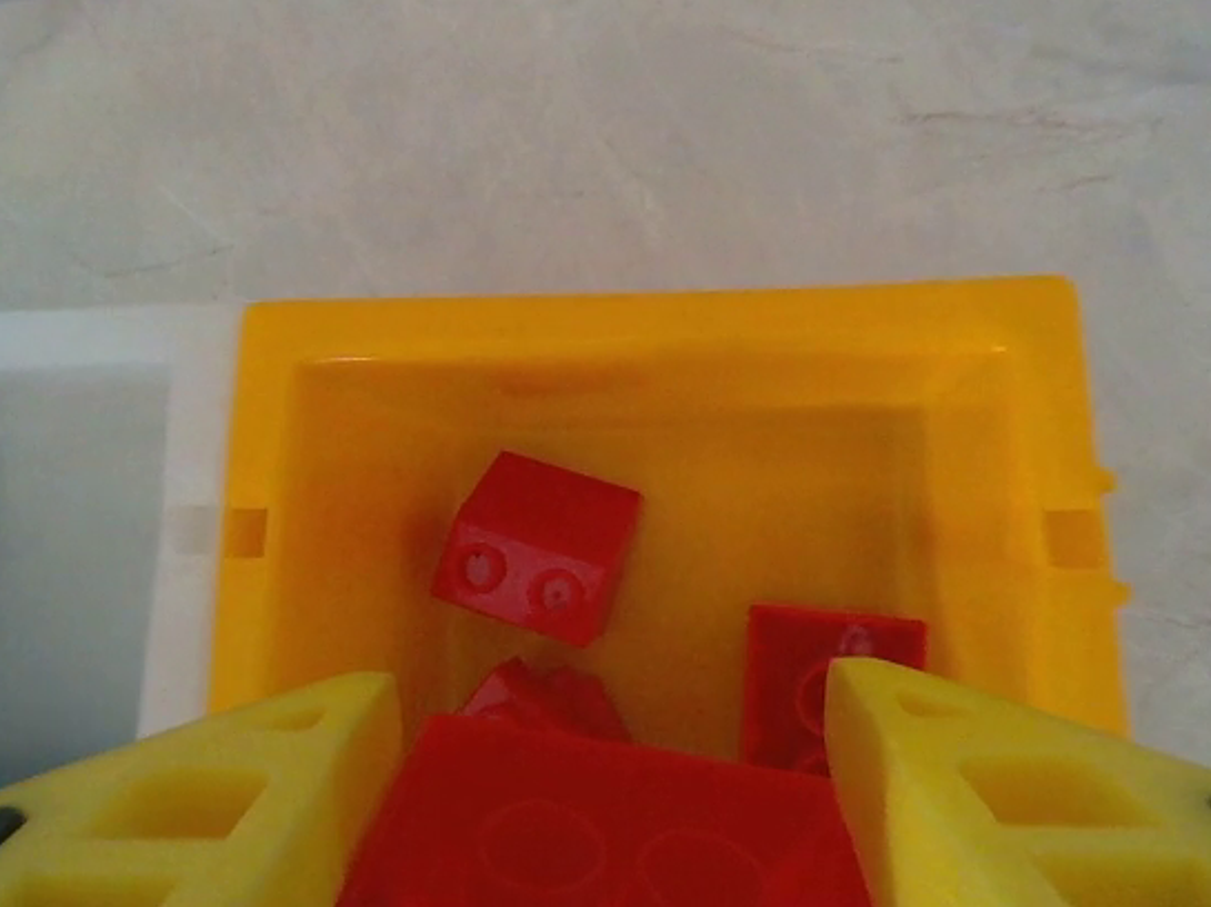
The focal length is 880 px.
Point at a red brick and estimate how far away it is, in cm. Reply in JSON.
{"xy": [603, 845], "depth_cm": 7.8}
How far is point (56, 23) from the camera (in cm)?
24.7
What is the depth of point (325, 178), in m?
0.223
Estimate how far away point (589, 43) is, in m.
0.219
